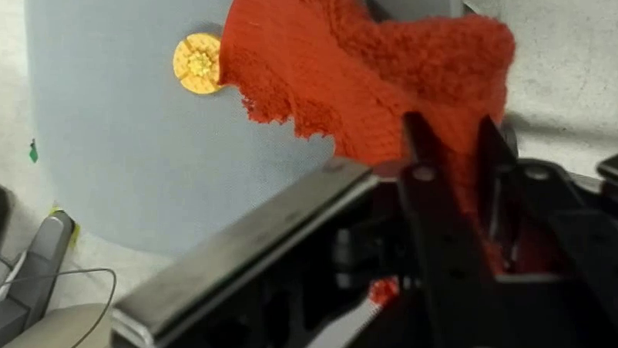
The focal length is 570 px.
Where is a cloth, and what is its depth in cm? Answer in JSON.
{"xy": [390, 82], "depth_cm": 16.5}
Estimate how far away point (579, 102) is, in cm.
103.0
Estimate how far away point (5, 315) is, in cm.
126.3
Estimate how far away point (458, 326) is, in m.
0.073
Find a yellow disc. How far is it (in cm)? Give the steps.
Position in the image: (198, 48)
Edge pixels: (196, 33), (197, 92)
Span in pixels = sqrt((197 - 196)**2 + (92 - 33)**2) = 59 px
Actual span ~ 7.0 cm
Distance = focal length * actual span / span in pixels = 570 * 7.0 / 59 = 67.6 cm
